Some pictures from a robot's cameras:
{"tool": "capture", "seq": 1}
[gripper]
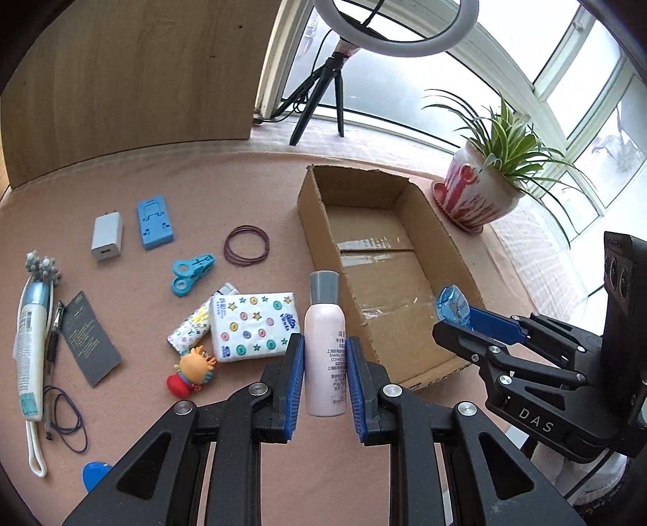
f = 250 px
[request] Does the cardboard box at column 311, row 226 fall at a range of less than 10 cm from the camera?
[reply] No
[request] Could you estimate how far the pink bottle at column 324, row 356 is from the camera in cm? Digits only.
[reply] 10.9
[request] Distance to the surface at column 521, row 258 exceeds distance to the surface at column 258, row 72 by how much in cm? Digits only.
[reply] 22.7
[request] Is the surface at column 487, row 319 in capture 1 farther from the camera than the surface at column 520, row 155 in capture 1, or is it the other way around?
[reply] surface at column 520, row 155 in capture 1
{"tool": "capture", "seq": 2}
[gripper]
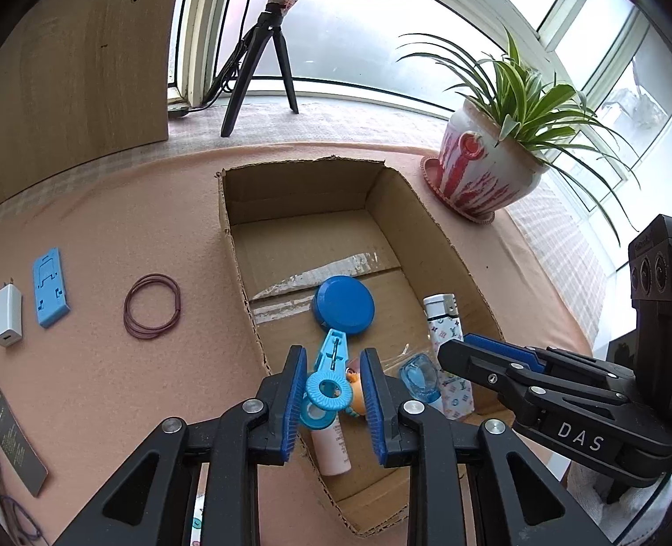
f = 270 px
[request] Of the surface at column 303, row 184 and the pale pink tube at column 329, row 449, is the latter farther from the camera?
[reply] No
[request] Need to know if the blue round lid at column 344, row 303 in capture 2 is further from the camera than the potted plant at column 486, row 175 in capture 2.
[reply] No
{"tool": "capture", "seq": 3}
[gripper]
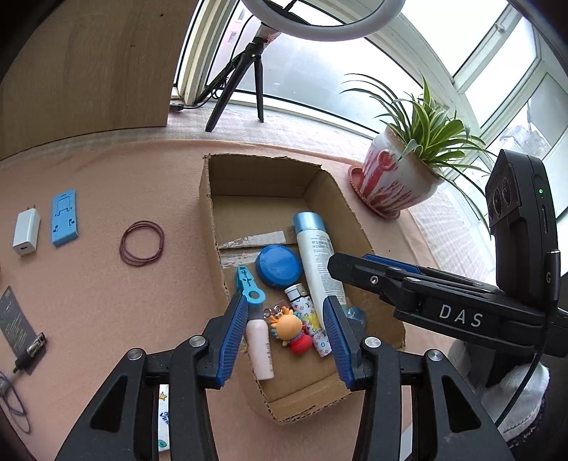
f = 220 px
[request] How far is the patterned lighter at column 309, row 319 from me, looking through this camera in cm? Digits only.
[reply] 20.9
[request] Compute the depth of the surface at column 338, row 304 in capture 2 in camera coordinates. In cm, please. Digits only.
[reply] 20.7
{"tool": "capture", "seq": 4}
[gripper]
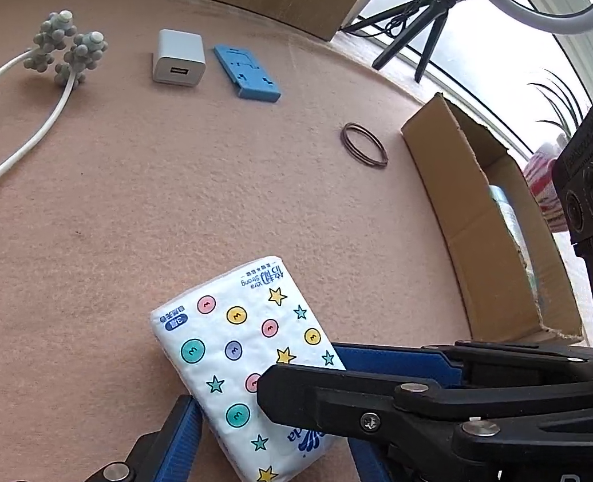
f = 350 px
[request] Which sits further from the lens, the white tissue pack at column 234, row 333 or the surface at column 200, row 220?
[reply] surface at column 200, row 220
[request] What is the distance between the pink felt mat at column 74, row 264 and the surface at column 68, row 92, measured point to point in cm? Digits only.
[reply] 11.1
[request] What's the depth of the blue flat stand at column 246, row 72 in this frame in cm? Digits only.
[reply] 26.1
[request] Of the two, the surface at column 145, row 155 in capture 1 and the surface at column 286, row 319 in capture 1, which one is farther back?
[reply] surface at column 145, row 155 in capture 1
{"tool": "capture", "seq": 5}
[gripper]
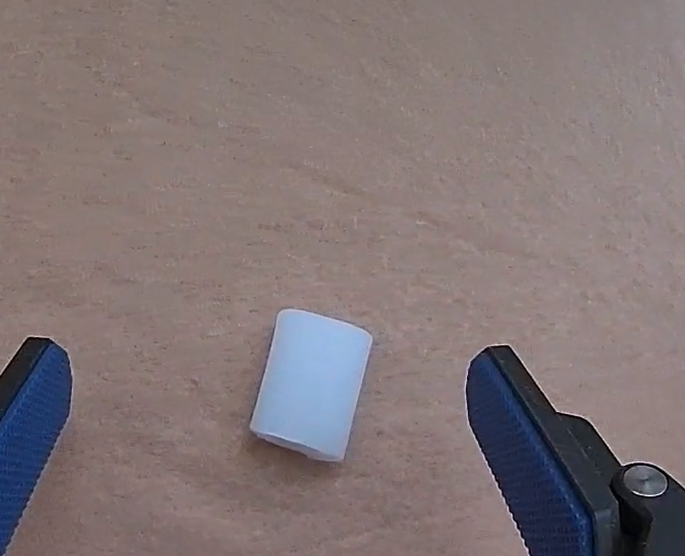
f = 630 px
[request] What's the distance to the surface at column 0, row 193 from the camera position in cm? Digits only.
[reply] 13.4
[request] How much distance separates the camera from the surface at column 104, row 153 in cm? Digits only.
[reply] 14.3
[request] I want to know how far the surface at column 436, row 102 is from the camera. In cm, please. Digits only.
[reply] 17.1
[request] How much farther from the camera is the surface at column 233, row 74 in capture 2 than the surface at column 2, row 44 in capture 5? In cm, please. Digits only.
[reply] 13.5
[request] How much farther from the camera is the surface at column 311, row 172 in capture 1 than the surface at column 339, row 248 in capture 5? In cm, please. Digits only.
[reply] 10.7
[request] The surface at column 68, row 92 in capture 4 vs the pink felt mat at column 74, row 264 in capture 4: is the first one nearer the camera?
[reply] No
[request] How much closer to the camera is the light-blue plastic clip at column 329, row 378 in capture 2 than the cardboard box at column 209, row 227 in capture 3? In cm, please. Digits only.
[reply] 8.3
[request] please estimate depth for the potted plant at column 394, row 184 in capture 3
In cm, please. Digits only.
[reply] 33.6
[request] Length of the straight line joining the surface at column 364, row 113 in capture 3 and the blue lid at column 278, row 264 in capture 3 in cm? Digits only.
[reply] 67.6
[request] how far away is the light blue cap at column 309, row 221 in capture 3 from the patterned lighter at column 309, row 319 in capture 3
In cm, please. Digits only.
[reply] 11.4
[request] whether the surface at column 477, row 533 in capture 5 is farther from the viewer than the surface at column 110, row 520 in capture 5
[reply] Yes
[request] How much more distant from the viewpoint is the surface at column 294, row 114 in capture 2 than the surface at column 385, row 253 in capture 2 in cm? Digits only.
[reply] 12.2
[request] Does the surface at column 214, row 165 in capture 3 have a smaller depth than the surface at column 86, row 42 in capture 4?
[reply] No
